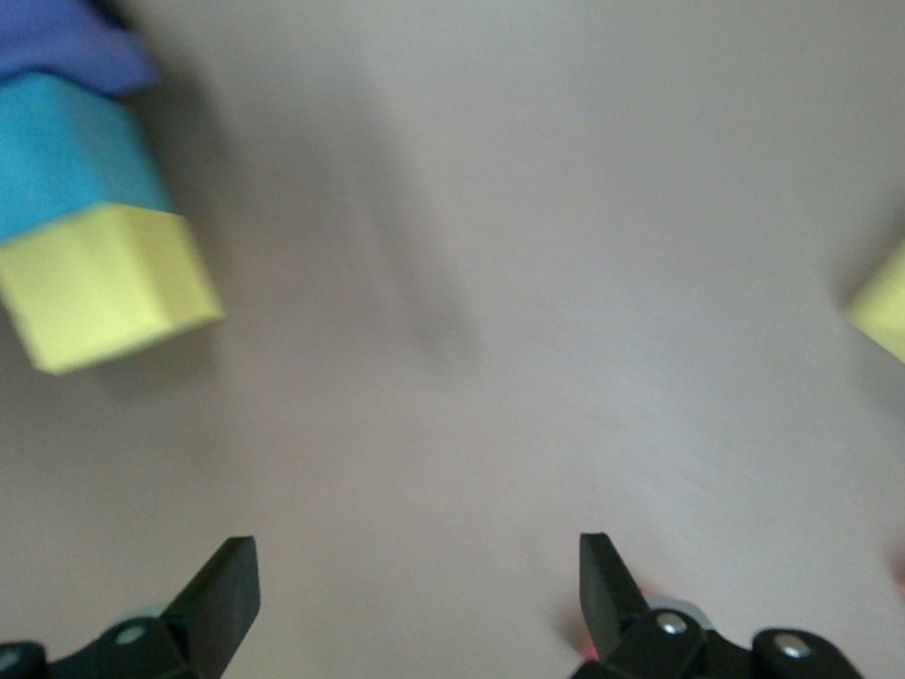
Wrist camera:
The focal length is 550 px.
the yellow block @ x=105, y=282 offset from gripper (L/R)	left by 14.7 cm
alignment offset from the gripper axis to the blue block @ x=74, y=154	left by 15.6 cm, up by 13.2 cm
the blue block @ x=74, y=154 depth estimate	23.8 cm
tool tip to the yellow block @ x=105, y=282 along axis	9.3 cm
